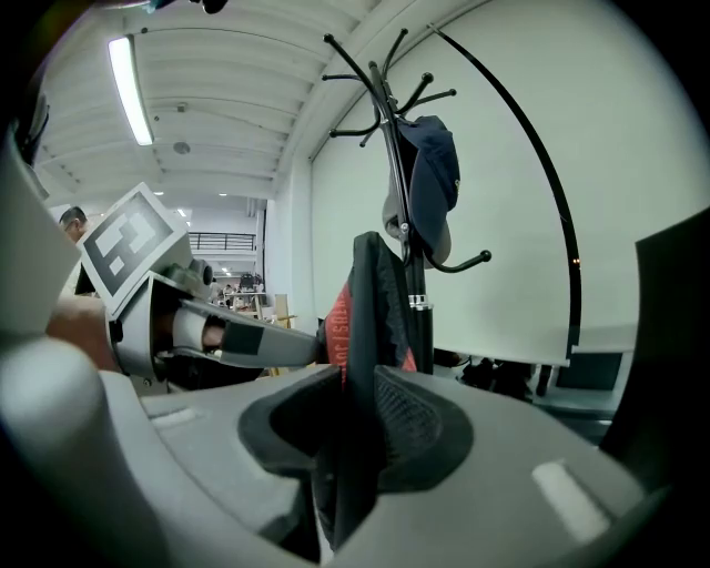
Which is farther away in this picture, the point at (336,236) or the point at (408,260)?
point at (336,236)
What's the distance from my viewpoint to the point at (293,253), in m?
1.58
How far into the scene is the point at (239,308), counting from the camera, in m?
2.43
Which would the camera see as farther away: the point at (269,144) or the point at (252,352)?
point at (269,144)
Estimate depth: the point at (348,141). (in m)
1.11
